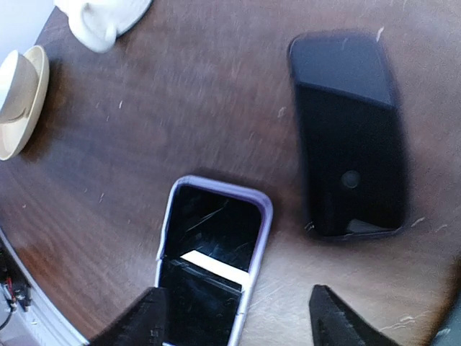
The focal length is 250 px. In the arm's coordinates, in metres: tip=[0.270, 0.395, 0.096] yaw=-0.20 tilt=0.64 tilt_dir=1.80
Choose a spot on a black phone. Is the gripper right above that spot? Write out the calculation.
Black phone: at (346, 97)
Going straight down, the gripper lands at: (270, 263)
Gap right in the image ≈ 0.062 m
Gap up in the image ≈ 0.112 m
Image right, in the arm's axes = (cos(yaw), sin(yaw)) = (cos(-0.20), sin(-0.20)) = (0.980, -0.199)
Image up, in the arm's axes = (-sin(yaw), cos(yaw)) = (0.199, 0.980)
Move = gap right · image right + gap up · image up = 0.062 · (0.980, -0.199) + 0.112 · (0.199, 0.980) = (0.083, 0.097) m
Goal = tip + move = (0.270, 0.395) + (0.083, 0.097) = (0.353, 0.492) m
Distance to move = √(0.083² + 0.097²) = 0.128 m
Lined up (within 0.02 m)? 0.128 ≥ 0.02, so no
